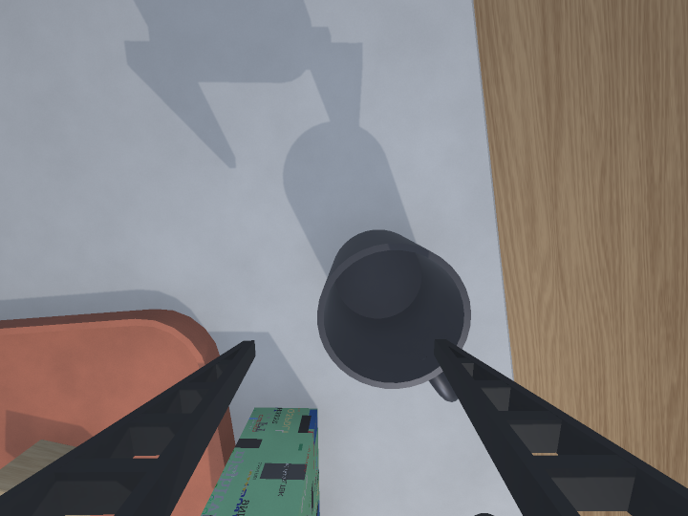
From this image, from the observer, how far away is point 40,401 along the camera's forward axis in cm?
23.2

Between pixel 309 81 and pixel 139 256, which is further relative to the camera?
pixel 139 256

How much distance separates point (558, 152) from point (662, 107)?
0.297 meters

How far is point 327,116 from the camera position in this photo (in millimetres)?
192

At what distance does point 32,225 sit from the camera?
211mm

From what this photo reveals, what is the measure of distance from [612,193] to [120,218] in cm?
116.4

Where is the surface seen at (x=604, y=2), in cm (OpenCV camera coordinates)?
(69.8, -68.5, 76.9)

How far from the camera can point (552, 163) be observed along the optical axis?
2.759 ft

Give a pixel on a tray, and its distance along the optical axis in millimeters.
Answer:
[101,382], 227 millimeters

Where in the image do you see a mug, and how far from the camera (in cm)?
(392,311), 20.9 cm

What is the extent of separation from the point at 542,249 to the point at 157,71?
1.015 meters

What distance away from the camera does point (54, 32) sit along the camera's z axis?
0.188 metres

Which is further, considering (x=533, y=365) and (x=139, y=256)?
(x=533, y=365)

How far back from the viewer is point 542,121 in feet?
2.700

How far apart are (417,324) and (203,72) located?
0.704 feet

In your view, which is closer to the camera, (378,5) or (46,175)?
(378,5)

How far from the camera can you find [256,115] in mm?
193

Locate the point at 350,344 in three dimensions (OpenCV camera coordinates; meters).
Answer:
(0.003, 0.047, 0.155)

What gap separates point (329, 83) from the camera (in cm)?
18.8
